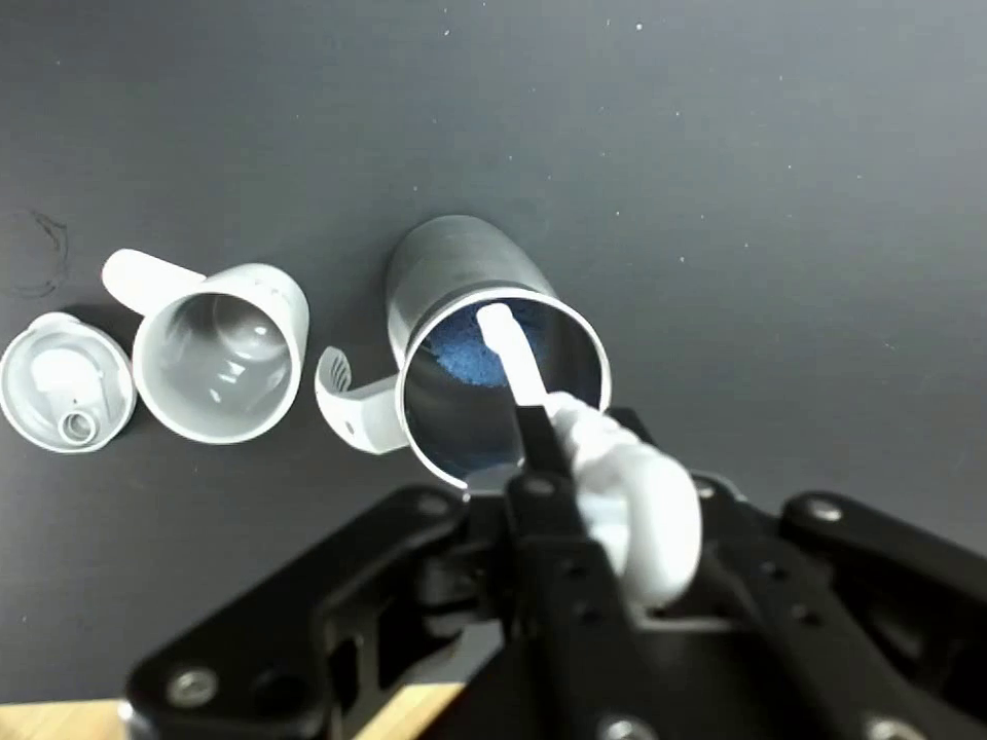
Operator: If this photo were rotated 90 degrees clockwise, would the pale round lid be below or above the white mug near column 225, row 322?
Robot: above
Operator: From the viewpoint of someone looking back toward the camera, is the pale round lid left of the white mug?
Robot: no
